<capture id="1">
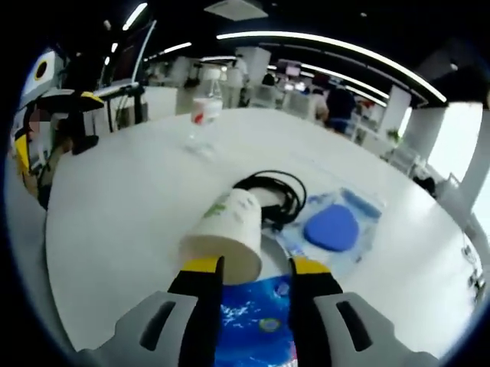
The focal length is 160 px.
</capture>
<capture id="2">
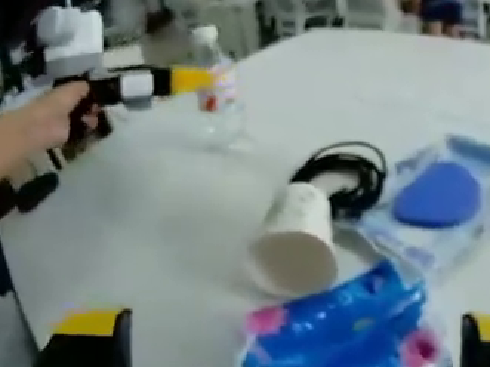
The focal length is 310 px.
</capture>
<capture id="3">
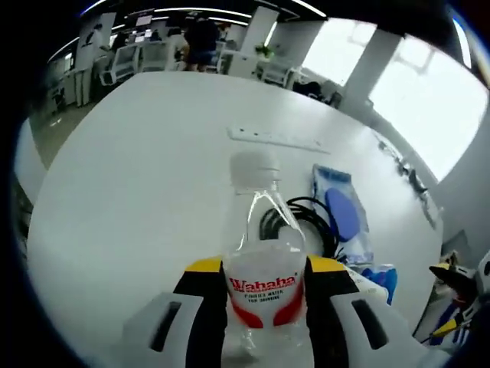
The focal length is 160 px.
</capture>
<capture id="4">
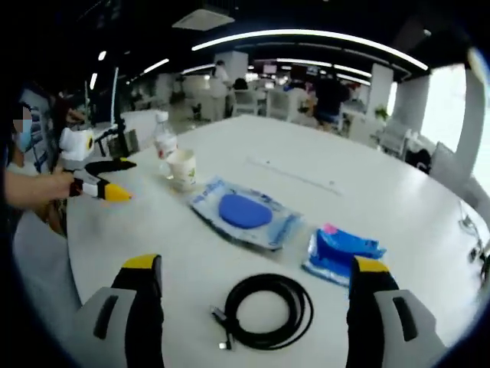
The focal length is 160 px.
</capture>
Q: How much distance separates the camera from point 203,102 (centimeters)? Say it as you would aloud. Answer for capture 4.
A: three hundred ninety centimetres
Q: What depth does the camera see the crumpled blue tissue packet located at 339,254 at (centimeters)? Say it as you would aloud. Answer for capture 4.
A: twenty-two centimetres
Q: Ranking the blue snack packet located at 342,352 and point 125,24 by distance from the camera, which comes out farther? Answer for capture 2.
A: point 125,24
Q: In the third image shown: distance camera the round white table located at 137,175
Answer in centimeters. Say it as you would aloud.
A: nineteen centimetres
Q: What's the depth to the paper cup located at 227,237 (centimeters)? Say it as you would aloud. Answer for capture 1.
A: ten centimetres
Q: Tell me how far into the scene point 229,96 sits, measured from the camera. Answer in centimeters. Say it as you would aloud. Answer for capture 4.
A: three hundred nineteen centimetres
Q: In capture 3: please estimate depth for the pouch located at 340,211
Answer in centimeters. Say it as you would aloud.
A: twenty-seven centimetres
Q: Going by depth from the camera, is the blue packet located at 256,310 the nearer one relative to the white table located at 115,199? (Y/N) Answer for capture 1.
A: Y
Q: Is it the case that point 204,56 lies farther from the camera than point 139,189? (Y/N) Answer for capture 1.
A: Y
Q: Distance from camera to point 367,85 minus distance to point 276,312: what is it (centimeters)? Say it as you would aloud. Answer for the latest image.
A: three hundred thirty-seven centimetres
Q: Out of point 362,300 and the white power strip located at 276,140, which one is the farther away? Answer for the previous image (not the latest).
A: the white power strip located at 276,140
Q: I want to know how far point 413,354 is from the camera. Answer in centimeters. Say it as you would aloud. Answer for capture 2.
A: seventeen centimetres
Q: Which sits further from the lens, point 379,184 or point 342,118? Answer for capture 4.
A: point 342,118
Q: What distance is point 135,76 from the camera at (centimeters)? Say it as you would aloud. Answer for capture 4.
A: three hundred twenty-four centimetres
